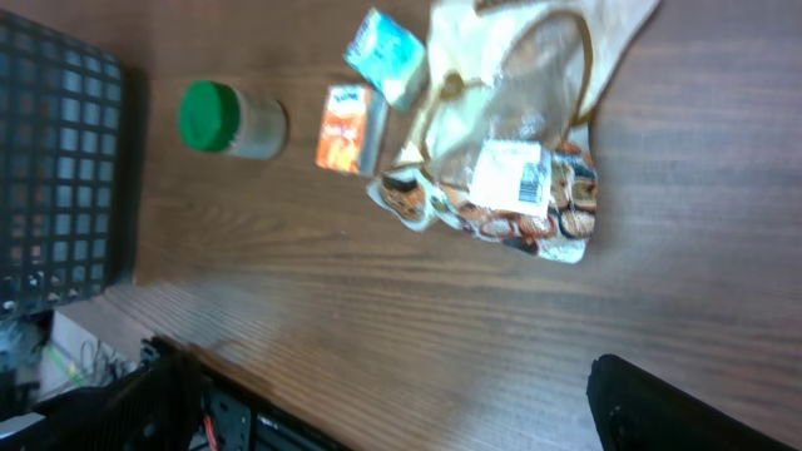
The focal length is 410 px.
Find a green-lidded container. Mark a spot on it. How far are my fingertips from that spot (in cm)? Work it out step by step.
Where the fingertips would meet: pixel (396, 372), depth ≈ 9.5 cm
Green-lidded container: pixel (232, 124), depth ≈ 37.5 cm
Ahead = object depth - fingertip depth = 37.5 - 9.5 = 28.0 cm
Right of the fingertips ≈ -15.2 cm
Down from the fingertips ≈ -12.6 cm
Total distance = √(ahead² + right² + down²) = √(28.0² + (-15.2)² + (-12.6)²) = 34.3 cm
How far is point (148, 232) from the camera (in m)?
0.593
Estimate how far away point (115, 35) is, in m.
0.643
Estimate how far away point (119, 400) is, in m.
0.069
